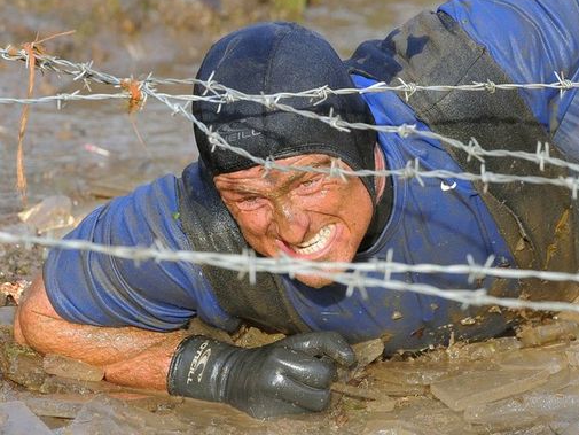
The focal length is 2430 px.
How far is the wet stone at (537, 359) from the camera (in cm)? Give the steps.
Edges: (497, 362), (566, 360)
Actual size ~ 25.0 cm
Apparent size = sqrt((566 - 497)**2 + (362 - 360)**2) = 69 px
Depth = focal length * actual size / apparent size = 2430 * 25.0 / 69 = 880.4 cm
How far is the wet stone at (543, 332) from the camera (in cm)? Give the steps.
Edges: (517, 339), (578, 327)
Actual size ~ 23.0 cm
Apparent size = sqrt((578 - 517)**2 + (339 - 327)**2) = 62 px
Depth = focal length * actual size / apparent size = 2430 * 23.0 / 62 = 901.5 cm
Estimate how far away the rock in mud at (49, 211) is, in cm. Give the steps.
Edges: (19, 219), (73, 205)
Actual size ~ 24.8 cm
Apparent size = sqrt((73 - 19)**2 + (219 - 205)**2) = 56 px
Depth = focal length * actual size / apparent size = 2430 * 24.8 / 56 = 1076.1 cm
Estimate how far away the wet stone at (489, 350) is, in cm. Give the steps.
Edges: (448, 357), (521, 343)
Actual size ~ 27.4 cm
Apparent size = sqrt((521 - 448)**2 + (357 - 343)**2) = 74 px
Depth = focal length * actual size / apparent size = 2430 * 27.4 / 74 = 899.8 cm
